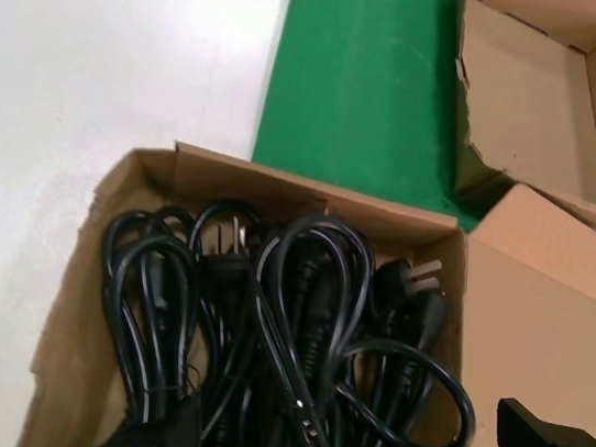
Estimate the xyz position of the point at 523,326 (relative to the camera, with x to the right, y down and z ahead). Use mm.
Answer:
(152, 70, 281)

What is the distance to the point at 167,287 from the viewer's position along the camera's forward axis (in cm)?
23.3

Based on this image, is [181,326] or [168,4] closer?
[181,326]

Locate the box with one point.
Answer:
(74, 339)

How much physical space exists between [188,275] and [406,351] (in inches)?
4.79

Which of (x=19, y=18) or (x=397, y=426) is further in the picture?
(x=19, y=18)

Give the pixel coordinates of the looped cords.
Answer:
(294,328)

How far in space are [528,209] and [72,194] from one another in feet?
0.961

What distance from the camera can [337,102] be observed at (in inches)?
13.42

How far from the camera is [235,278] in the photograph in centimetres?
23.7

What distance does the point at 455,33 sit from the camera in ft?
1.354

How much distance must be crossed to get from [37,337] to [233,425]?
11.3cm

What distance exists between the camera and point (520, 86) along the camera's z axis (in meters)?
0.419

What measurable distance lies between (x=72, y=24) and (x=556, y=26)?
1.516ft

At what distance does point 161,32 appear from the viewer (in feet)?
1.024

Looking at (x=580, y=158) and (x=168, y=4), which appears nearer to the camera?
(x=168, y=4)

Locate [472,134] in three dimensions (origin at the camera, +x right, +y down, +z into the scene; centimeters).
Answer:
(12.9, -6.6, 31.4)

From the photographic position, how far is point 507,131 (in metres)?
0.392

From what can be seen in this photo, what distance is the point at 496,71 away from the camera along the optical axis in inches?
16.30
